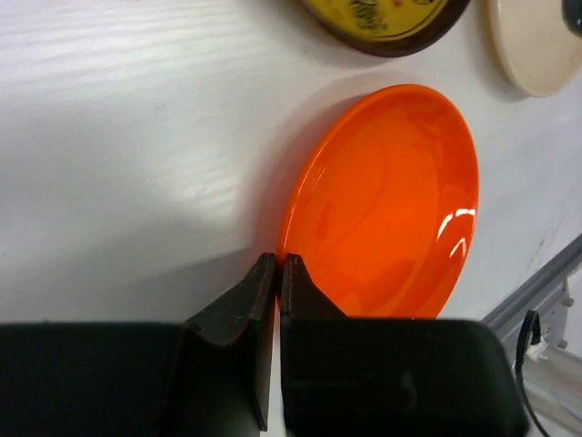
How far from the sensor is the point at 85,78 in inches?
4.03

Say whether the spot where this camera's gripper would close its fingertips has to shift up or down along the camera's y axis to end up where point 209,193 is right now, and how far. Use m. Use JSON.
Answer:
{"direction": "up", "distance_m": 0.028}

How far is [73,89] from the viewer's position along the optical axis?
102 millimetres

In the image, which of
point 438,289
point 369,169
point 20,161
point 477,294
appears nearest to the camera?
point 20,161

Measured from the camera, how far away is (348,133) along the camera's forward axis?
156 millimetres

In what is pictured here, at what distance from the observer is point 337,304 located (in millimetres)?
182

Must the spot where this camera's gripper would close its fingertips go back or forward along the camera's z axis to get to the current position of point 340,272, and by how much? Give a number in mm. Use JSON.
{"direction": "forward", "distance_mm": 31}

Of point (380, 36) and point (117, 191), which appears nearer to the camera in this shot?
point (117, 191)

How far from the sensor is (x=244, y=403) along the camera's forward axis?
7.6 cm

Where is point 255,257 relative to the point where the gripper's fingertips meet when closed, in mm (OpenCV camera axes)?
(-11, -2, 2)

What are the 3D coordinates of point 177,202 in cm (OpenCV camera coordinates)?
(-4.1, -0.7, 12.7)

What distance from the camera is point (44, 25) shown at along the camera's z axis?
9.5 centimetres

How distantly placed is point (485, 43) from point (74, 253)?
0.24 meters

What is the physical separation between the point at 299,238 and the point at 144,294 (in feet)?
0.22

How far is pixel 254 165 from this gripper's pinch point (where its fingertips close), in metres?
0.04

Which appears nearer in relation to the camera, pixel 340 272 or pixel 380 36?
pixel 380 36

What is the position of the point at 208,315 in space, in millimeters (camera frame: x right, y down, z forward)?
(-20, 22, 84)

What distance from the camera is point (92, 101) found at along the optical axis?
0.344 ft

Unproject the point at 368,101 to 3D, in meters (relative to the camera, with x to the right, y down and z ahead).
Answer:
(0.033, -0.053, 0.153)

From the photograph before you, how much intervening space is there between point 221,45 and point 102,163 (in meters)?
0.06

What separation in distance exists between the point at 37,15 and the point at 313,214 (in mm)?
113

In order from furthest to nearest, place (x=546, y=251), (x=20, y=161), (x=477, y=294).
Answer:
(x=546, y=251), (x=477, y=294), (x=20, y=161)

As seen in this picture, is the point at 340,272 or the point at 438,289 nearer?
the point at 340,272

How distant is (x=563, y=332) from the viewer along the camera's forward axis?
0.38 meters

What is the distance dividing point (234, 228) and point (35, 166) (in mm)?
68

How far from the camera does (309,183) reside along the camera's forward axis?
14.9cm

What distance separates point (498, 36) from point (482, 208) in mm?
110
